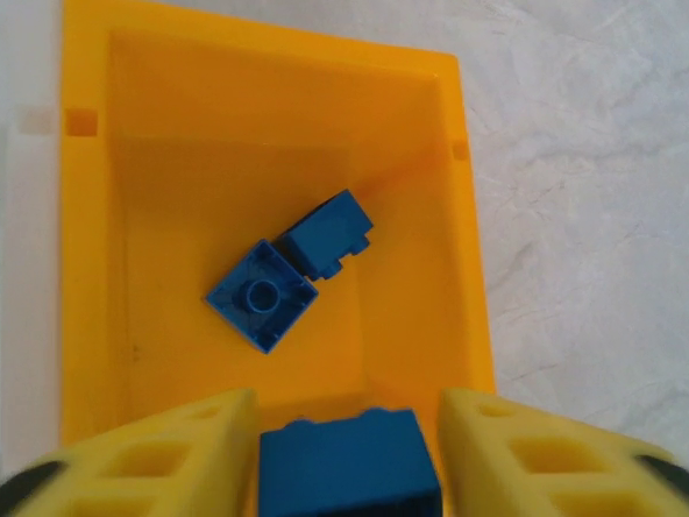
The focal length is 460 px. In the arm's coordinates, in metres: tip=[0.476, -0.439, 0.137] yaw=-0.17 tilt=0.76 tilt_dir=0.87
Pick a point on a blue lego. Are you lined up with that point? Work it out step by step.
Blue lego: at (345, 465)
Spot straight below the gripper: (347, 412)
Error right in the image ≈ -0.006 m
Error up in the image ≈ -0.006 m
Image right, in the arm's axes = (cos(yaw), sin(yaw)) = (cos(-0.17), sin(-0.17)) = (0.986, -0.169)
Image up, in the arm's axes = (-sin(yaw), cos(yaw)) = (0.169, 0.986)
Move = error right × image right + error up × image up = -0.006 × (0.986, -0.169) + (-0.006) × (0.169, 0.986) = (-0.007, -0.005) m
Goal = tip + move = (0.476, -0.439) + (-0.007, -0.005) = (0.469, -0.444) m
Distance to move = √((-0.007)² + (-0.005)²) = 0.009 m
Lined up (within 0.02 m)? 0.009 < 0.02, so yes
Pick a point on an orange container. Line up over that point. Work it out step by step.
Orange container: at (85, 249)
Spot straight below the gripper: (347, 412)
Error right in the image ≈ -0.052 m
Error up in the image ≈ 0.035 m
Image right, in the arm's axes = (cos(yaw), sin(yaw)) = (cos(-0.17), sin(-0.17)) = (0.986, -0.169)
Image up, in the arm's axes = (-sin(yaw), cos(yaw)) = (0.169, 0.986)
Move = error right × image right + error up × image up = -0.052 × (0.986, -0.169) + 0.035 × (0.169, 0.986) = (-0.045, 0.043) m
Goal = tip + move = (0.476, -0.439) + (-0.045, 0.043) = (0.431, -0.396) m
Distance to move = √((-0.045)² + 0.043²) = 0.062 m
Lined up already (within 0.02 m)? 0.062 ≥ 0.02, so no
